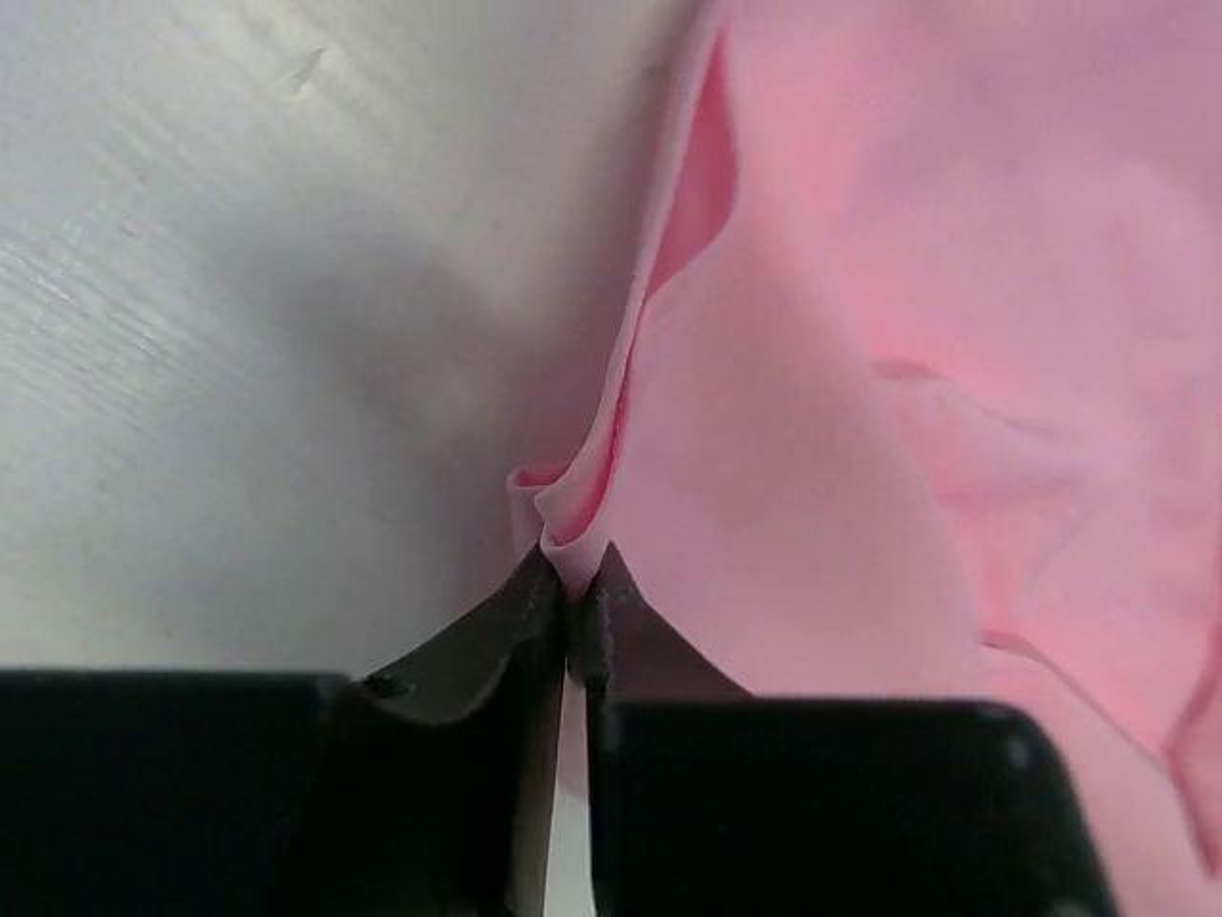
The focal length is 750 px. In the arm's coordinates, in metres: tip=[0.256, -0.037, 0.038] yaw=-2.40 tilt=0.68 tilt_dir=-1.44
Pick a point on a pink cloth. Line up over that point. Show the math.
Pink cloth: pixel (913, 392)
Spot straight below the gripper: (542, 514)
Error right in the picture ~ 0.107 m
Error up in the picture ~ 0.018 m
Picture right, in the arm's axes = (cos(yaw), sin(yaw)) = (cos(-2.40), sin(-2.40)) = (-0.737, -0.675)
Picture up, in the arm's axes = (-sin(yaw), cos(yaw)) = (0.675, -0.737)
Move = error right * picture right + error up * picture up = 0.107 * (-0.737, -0.675) + 0.018 * (0.675, -0.737) = (-0.067, -0.085) m
Goal = tip + move = (0.256, -0.037) + (-0.067, -0.085) = (0.189, -0.122) m
Length of the move = sqrt((-0.067)**2 + (-0.085)**2) = 0.108 m
Lined up to begin with (within 0.02 m)? 0.108 >= 0.02, so no
